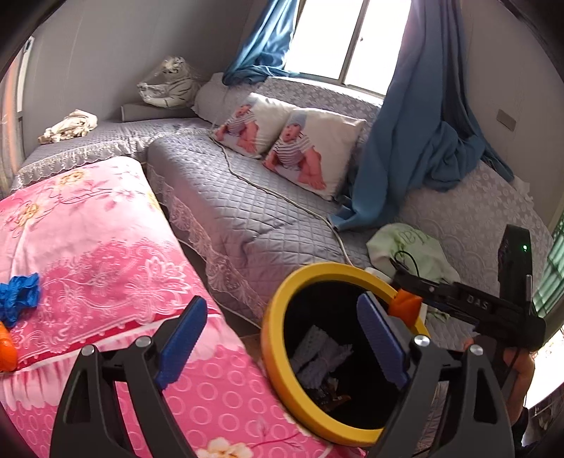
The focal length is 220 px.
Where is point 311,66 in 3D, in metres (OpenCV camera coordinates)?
(0.245, -1.456, 1.381)

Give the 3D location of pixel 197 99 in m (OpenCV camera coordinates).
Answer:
(-0.791, -1.312, 1.603)

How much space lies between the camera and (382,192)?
28.35 inches

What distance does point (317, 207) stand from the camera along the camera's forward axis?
759mm

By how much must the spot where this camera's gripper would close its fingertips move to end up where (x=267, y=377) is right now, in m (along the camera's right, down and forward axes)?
(-0.014, 0.094, 0.044)

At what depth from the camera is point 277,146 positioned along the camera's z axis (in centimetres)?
93.7

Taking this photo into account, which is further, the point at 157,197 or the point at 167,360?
the point at 157,197

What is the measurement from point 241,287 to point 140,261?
372 millimetres

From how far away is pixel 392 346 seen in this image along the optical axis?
0.235ft

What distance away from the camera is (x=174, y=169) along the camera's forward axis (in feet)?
2.44

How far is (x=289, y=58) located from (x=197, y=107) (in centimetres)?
95.4

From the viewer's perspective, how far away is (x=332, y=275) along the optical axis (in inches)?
12.71

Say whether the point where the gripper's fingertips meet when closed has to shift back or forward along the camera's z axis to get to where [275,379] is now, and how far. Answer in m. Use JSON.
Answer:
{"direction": "forward", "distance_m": 0.036}

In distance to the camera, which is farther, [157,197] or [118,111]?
[118,111]

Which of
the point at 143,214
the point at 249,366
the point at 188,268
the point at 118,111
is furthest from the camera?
the point at 118,111

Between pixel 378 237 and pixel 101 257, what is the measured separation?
64.5 centimetres

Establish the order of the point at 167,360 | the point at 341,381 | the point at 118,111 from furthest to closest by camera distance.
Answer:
the point at 118,111, the point at 341,381, the point at 167,360

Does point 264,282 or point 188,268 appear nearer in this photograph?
point 188,268

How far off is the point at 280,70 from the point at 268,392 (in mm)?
1787

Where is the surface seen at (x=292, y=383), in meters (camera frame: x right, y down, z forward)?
(0.008, 0.129, 0.163)

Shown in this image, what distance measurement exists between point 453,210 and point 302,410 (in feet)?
2.83

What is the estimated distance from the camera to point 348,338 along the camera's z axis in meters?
0.36

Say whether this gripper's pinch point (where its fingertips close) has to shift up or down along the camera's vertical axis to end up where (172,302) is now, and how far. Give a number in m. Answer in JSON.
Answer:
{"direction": "down", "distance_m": 0.027}

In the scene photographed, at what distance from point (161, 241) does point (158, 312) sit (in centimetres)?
12.2

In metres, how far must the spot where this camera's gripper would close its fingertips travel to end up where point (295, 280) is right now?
0.15

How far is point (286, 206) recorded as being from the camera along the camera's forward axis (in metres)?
0.69

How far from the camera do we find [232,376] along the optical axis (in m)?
0.15
